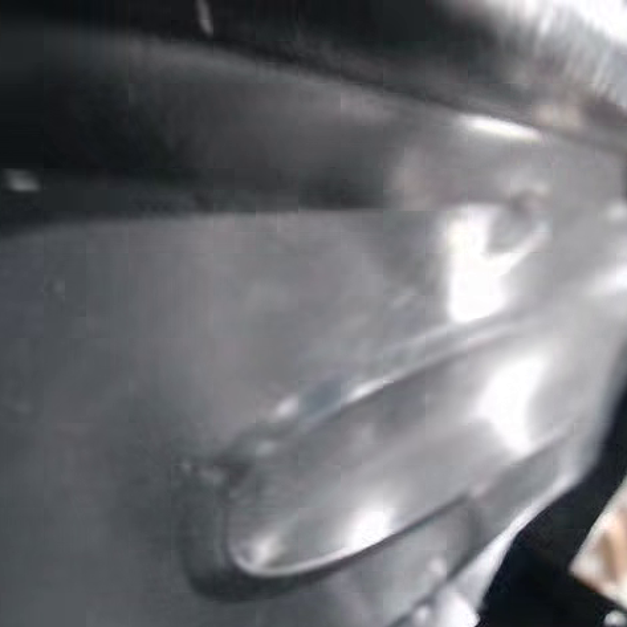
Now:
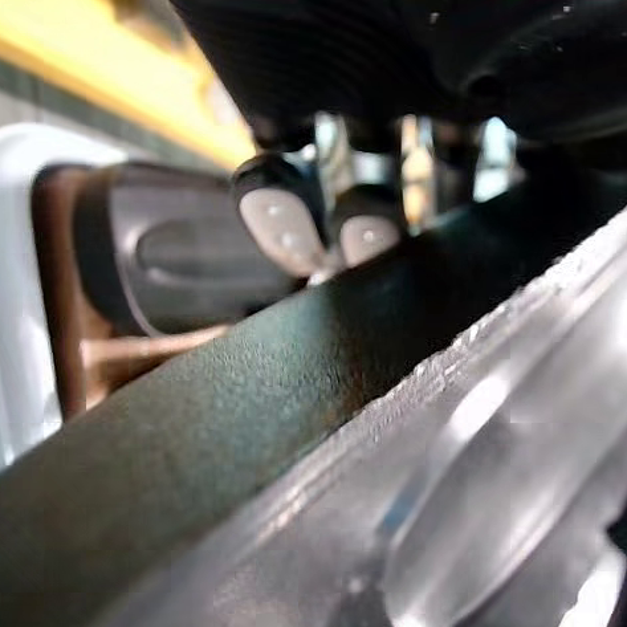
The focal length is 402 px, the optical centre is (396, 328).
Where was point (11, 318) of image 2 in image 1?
out of view
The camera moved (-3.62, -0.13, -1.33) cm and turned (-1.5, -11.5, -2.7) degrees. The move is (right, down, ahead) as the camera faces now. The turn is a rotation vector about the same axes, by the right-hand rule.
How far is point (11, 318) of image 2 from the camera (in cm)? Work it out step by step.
In image 1: out of view, so can't triangulate
Depth ≈ 24.6 cm
